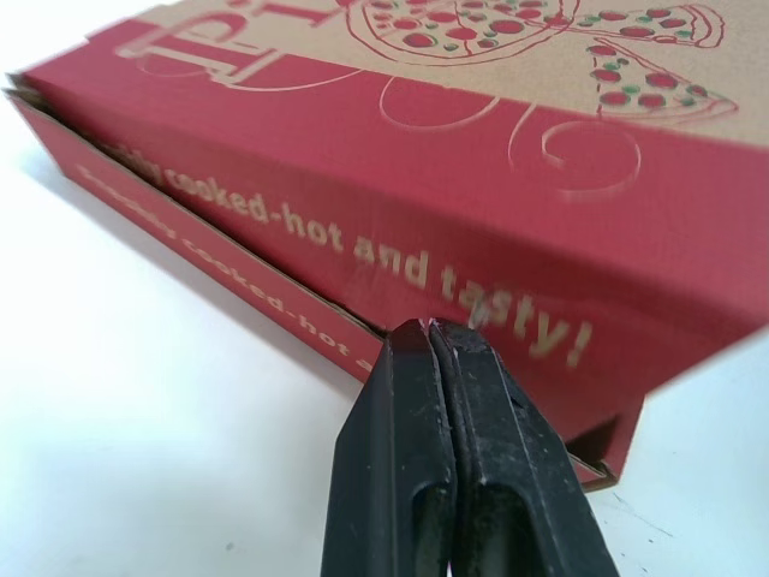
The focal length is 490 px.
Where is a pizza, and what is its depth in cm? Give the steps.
Pixel: (434, 33)
Edge pixels: (351, 33), (559, 33)
Span in pixels = 559 - 351 = 208 px
Real span: about 6.0 cm
Depth = focal length * real span / span in pixels = 490 * 6.0 / 208 = 14.1 cm
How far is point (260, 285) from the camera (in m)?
0.15
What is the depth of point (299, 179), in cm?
10.2
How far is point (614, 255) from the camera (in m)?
0.07
